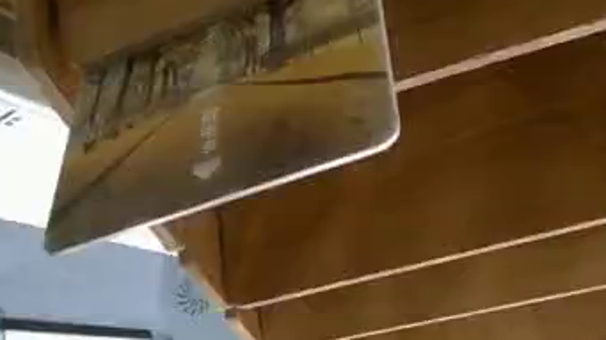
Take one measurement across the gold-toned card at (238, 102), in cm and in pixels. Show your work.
True size ~ 5.3 cm
Edges: (63, 164), (387, 51)
Size in the image = sqrt((387 - 63)**2 + (164 - 51)**2) = 343 px
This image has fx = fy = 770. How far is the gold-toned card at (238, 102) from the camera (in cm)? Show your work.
Depth = focal length * true size / size in the image = 770 * 5.3 / 343 = 11.9 cm
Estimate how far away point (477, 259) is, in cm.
19.1
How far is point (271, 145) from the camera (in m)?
0.105
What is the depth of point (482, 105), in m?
0.182
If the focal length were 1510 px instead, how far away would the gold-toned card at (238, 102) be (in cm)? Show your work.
Depth = focal length * true size / size in the image = 1510 * 5.3 / 343 = 23.3 cm
